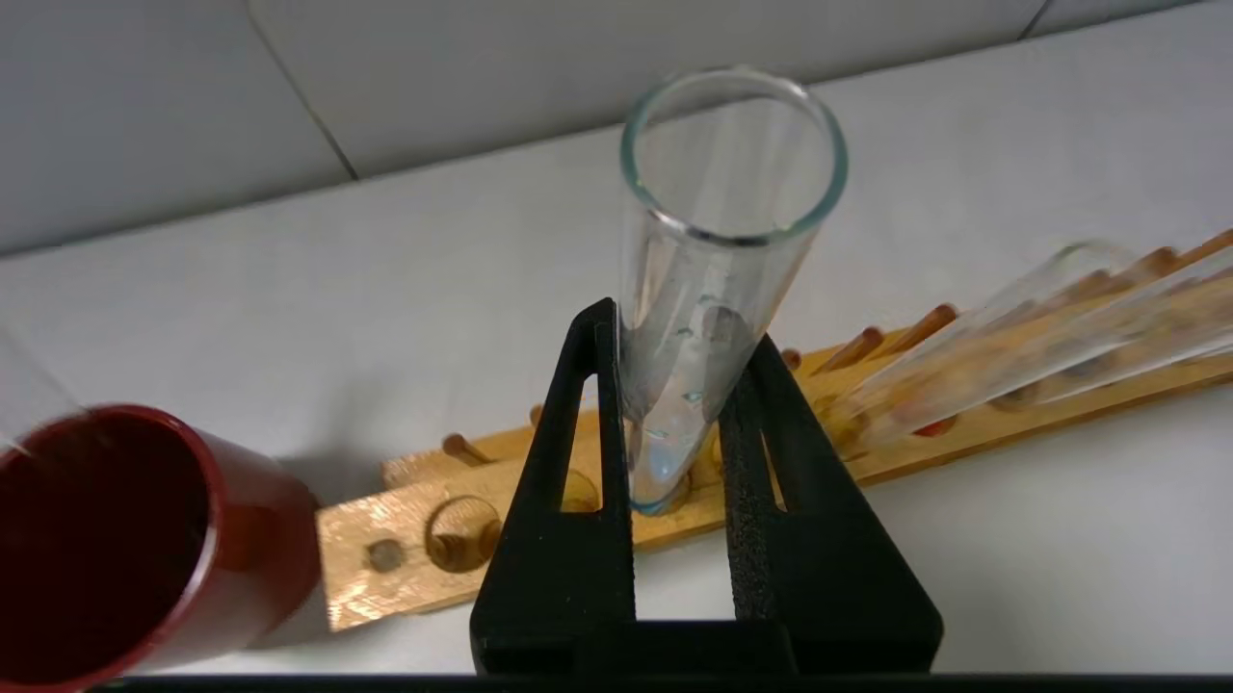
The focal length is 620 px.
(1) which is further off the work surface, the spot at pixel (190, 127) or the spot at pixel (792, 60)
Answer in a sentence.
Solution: The spot at pixel (190, 127) is higher.
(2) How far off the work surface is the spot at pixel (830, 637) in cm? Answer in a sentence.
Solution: Its height is 20.8 cm.
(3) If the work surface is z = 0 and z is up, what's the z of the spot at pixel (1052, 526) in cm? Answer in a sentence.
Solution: It's 0.0 cm up.
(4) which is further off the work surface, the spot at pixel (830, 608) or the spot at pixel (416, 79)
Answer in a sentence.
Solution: It's the spot at pixel (830, 608).
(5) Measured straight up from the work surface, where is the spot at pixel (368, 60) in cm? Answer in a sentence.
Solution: Its height is 7.5 cm.
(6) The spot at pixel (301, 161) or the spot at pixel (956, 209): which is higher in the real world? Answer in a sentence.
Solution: It's the spot at pixel (301, 161).
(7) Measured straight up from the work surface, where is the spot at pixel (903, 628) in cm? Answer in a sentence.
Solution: Its height is 20.7 cm.
